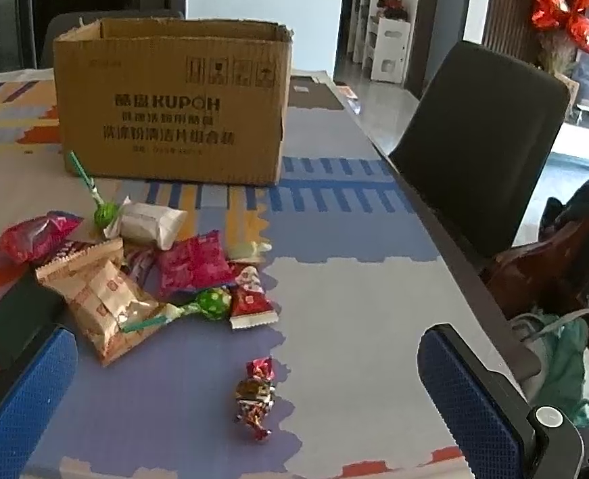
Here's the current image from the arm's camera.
Weighing the open cardboard box located at (174, 97) against the dark green packet located at (13, 322) for camera distance, the nearer is the dark green packet.
Taking the tan wrapped bar located at (101, 298) as the reference, the point at (508, 47) is farther away by 204.0 centimetres.
The actual distance between the open cardboard box located at (174, 97) and the dark green packet located at (13, 322) is close to 24.5 centimetres.
Between the white packet located at (151, 224) and the point at (112, 128), the more distant from the lens is the point at (112, 128).
The point at (155, 63) appears at a camera distance of 34.1 centimetres.
The point at (392, 9) lies at roughly 340.0 centimetres from the camera.
